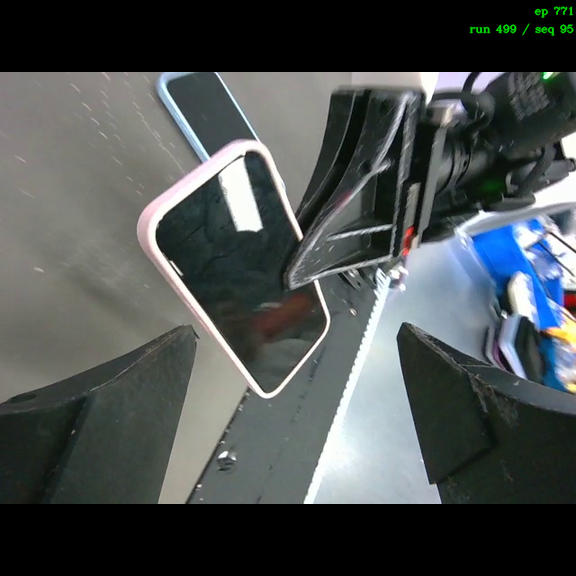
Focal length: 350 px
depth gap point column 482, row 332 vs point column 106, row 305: 47.8 centimeters
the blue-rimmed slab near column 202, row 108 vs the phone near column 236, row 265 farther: the blue-rimmed slab
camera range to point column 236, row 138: 36.0 centimeters
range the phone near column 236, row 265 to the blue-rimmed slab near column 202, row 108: 23.4 centimeters
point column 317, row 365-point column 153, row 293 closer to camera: point column 153, row 293
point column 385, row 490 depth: 43.3 centimeters
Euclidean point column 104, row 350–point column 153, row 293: 5.7 centimeters
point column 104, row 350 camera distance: 25.5 centimeters
